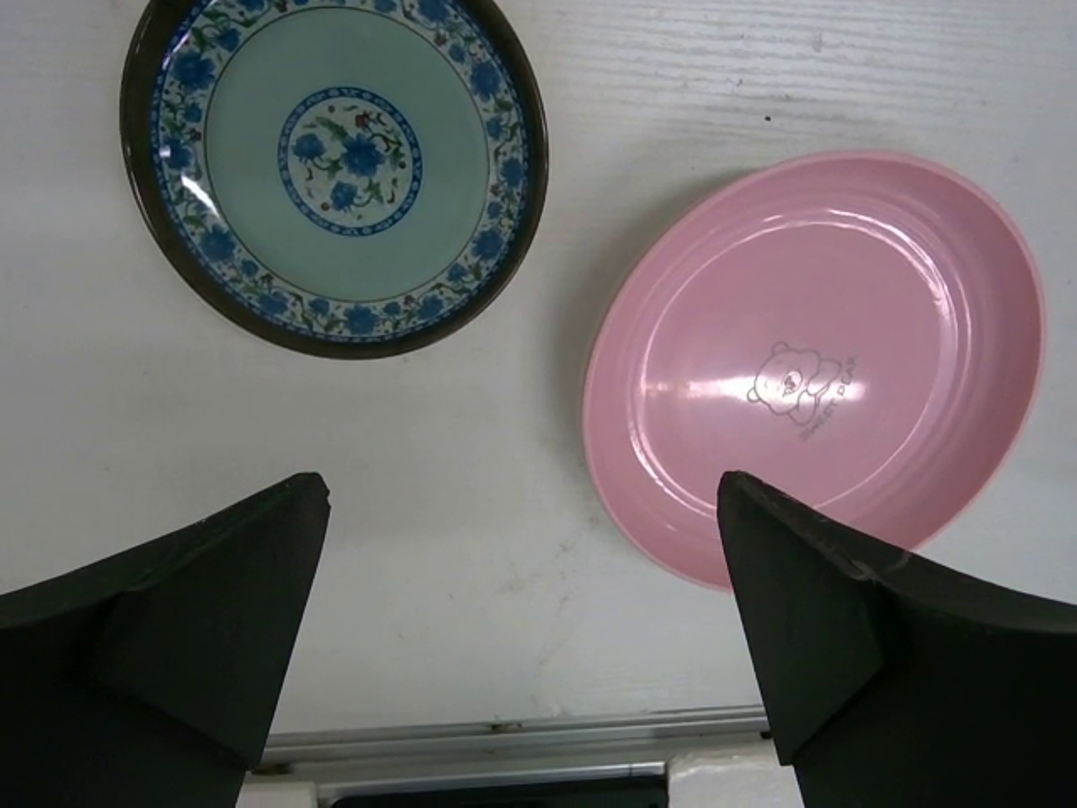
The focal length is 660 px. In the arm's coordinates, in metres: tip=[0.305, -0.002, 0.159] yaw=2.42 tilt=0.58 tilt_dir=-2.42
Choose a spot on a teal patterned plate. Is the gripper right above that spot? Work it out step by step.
Teal patterned plate: pixel (339, 160)
Where the gripper would land: (501, 346)
Gap right in the image ≈ -0.060 m
Gap up in the image ≈ 0.076 m
Image right, in the arm's axes = (cos(yaw), sin(yaw)) = (cos(2.42), sin(2.42)) = (-0.751, 0.661)
Image up, in the arm's axes = (-sin(yaw), cos(yaw)) = (-0.661, -0.751)
Move = gap right · image right + gap up · image up = -0.060 · (-0.751, 0.661) + 0.076 · (-0.661, -0.751) = (-0.005, -0.097) m
Target = tip + move = (0.305, -0.002) + (-0.005, -0.097) = (0.300, -0.099) m
Length of the move = √((-0.005)² + (-0.097)²) = 0.097 m
Lined up (within 0.02 m)? 0.097 ≥ 0.02, so no
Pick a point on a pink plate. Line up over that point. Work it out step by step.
Pink plate: pixel (825, 361)
Where the gripper would land: (501, 346)
Gap right in the image ≈ 0.146 m
Gap up in the image ≈ -0.009 m
Image right, in the arm's axes = (cos(yaw), sin(yaw)) = (cos(2.42), sin(2.42)) = (-0.751, 0.661)
Image up, in the arm's axes = (-sin(yaw), cos(yaw)) = (-0.661, -0.751)
Move = gap right · image right + gap up · image up = 0.146 · (-0.751, 0.661) + (-0.009) · (-0.661, -0.751) = (-0.104, 0.103) m
Target = tip + move = (0.305, -0.002) + (-0.104, 0.103) = (0.201, 0.101) m
Length of the move = √((-0.104)² + 0.103²) = 0.146 m
Already lined up (within 0.02 m)? 0.146 ≥ 0.02, so no
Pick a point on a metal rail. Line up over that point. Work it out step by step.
Metal rail: pixel (507, 741)
Where the gripper would land: (501, 346)
Gap right in the image ≈ -0.003 m
Gap up in the image ≈ -0.231 m
Image right, in the arm's axes = (cos(yaw), sin(yaw)) = (cos(2.42), sin(2.42)) = (-0.751, 0.661)
Image up, in the arm's axes = (-sin(yaw), cos(yaw)) = (-0.661, -0.751)
Move = gap right · image right + gap up · image up = -0.003 · (-0.751, 0.661) + (-0.231) · (-0.661, -0.751) = (0.155, 0.171) m
Target = tip + move = (0.305, -0.002) + (0.155, 0.171) = (0.460, 0.169) m
Length of the move = √(0.155² + 0.171²) = 0.231 m
Already lined up (within 0.02 m)? 0.231 ≥ 0.02, so no
